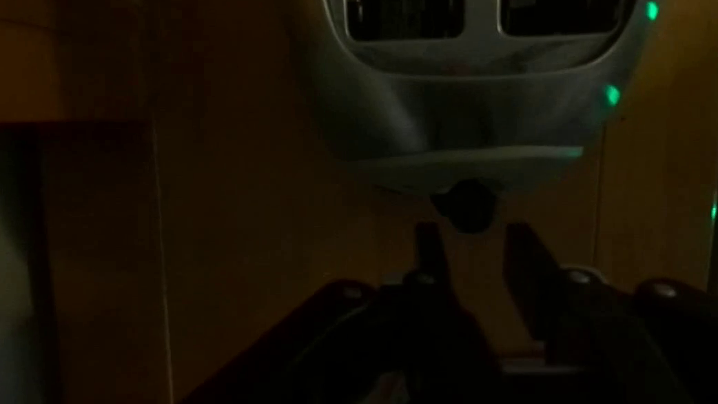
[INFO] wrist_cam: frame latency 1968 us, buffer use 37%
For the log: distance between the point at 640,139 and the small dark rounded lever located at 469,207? ~19.8cm
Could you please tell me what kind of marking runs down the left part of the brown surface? A thin, pale line
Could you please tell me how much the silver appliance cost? I can't tell that from the photo.
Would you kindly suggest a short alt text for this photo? Dim view of a gripper near a silver appliance
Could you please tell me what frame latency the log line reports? 1968 us
